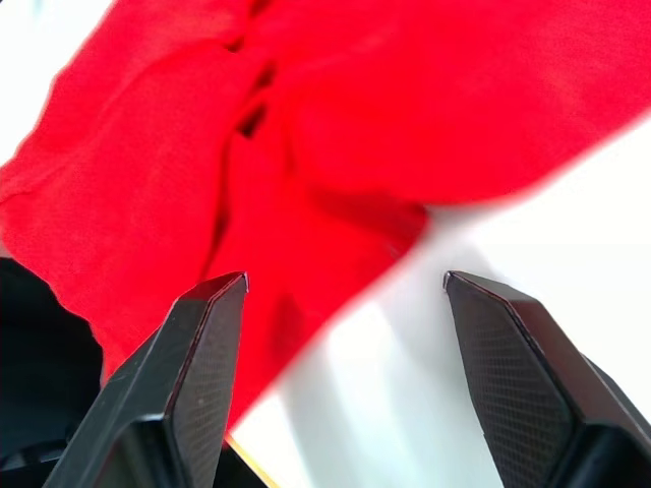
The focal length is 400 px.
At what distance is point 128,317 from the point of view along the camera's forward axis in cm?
13.1

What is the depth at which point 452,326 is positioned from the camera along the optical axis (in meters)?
0.102

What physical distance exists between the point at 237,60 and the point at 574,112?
0.101 metres

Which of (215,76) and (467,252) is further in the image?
(215,76)

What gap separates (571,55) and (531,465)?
82 millimetres

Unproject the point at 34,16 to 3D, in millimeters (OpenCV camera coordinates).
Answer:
(-214, -166, 290)

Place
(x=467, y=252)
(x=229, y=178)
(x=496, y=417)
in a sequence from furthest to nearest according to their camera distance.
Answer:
(x=229, y=178), (x=467, y=252), (x=496, y=417)

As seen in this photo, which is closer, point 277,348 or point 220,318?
point 220,318

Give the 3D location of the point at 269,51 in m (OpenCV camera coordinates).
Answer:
(-0.018, -0.061, 0.128)

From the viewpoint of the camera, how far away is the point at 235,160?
128mm

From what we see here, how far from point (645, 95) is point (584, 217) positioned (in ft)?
0.086

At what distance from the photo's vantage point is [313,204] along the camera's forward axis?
12.0 centimetres

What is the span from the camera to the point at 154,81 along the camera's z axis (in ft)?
0.460

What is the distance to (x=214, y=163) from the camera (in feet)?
0.424

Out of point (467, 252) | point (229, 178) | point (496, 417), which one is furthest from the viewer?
point (229, 178)

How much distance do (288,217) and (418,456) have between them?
3.05 inches

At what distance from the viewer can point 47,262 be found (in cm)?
13.8

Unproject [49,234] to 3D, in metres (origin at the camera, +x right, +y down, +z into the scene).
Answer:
(-0.099, -0.003, 0.141)

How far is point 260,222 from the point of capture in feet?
0.416

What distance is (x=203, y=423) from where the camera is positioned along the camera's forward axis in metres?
0.068

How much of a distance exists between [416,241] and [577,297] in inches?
1.56

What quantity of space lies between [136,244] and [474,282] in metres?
0.105

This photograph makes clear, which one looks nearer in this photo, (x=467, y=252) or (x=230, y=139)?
(x=467, y=252)
